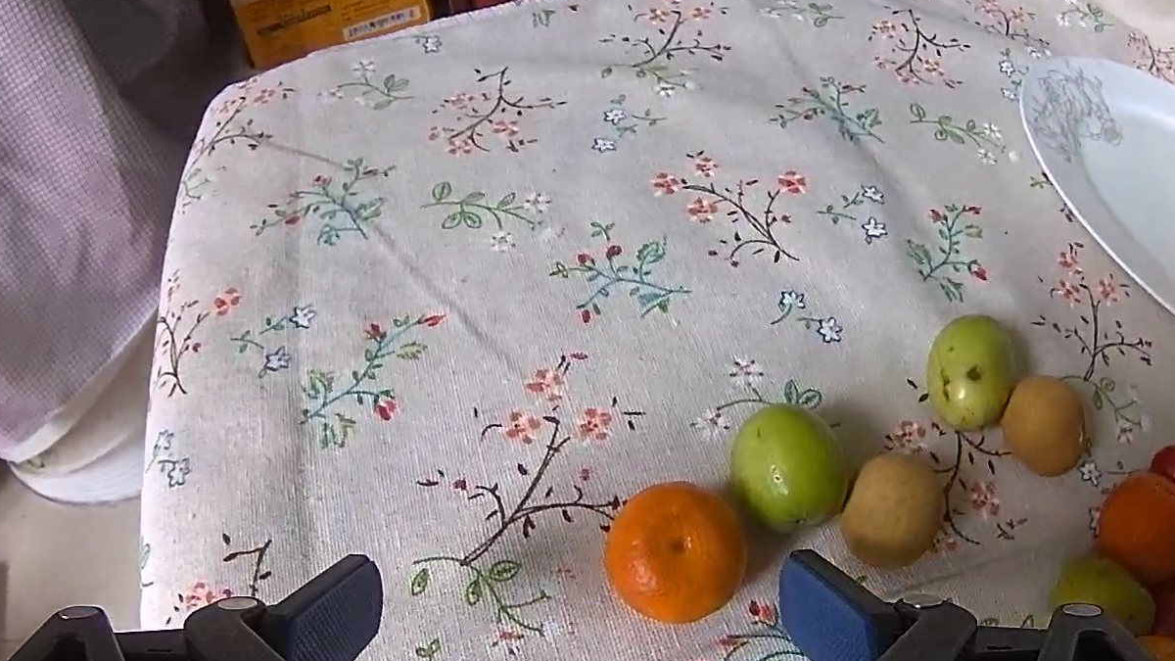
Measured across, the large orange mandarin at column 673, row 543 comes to 1.3 inches.
